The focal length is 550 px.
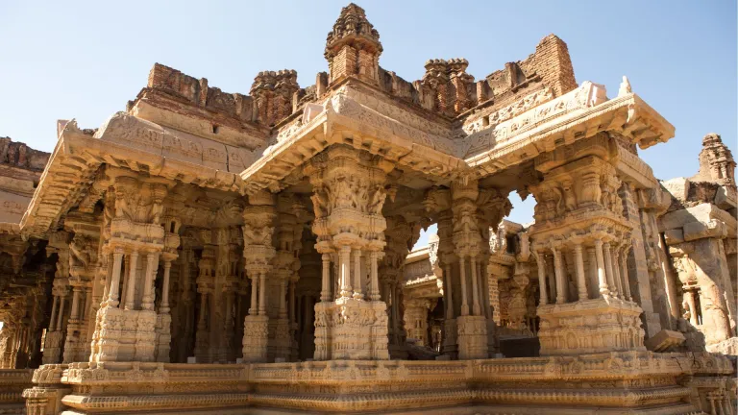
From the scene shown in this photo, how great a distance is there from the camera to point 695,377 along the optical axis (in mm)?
9719

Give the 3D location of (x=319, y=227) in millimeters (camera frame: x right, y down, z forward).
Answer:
(-879, 350, 9680)

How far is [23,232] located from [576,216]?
43.5ft

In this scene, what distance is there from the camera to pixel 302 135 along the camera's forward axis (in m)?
8.94

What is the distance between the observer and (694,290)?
54.1 ft

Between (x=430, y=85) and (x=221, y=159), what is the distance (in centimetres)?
541

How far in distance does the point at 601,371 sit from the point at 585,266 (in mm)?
1813

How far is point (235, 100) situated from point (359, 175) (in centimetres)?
522

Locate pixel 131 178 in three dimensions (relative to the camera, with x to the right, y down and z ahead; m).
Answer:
(-4.45, -0.55, 10.20)

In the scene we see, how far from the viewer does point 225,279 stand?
13398mm

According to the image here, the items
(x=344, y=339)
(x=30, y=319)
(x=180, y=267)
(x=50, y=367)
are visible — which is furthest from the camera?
(x=30, y=319)

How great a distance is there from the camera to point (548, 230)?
982 cm

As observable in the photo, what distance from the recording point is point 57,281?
15.7 m

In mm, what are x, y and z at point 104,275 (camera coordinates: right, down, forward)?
(-5505, 1409, 11336)

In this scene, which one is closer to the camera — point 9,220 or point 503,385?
point 503,385

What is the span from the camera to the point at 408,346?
15.4 m

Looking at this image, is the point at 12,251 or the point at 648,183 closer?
the point at 648,183

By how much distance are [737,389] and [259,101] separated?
11.8 meters

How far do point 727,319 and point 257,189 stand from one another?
1344 centimetres

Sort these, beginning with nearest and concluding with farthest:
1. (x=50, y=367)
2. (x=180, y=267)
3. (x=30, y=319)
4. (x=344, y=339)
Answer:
1. (x=344, y=339)
2. (x=50, y=367)
3. (x=180, y=267)
4. (x=30, y=319)

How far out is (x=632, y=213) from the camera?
1078 cm

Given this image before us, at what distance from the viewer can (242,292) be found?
44.9 feet

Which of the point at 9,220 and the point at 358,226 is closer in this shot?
the point at 358,226
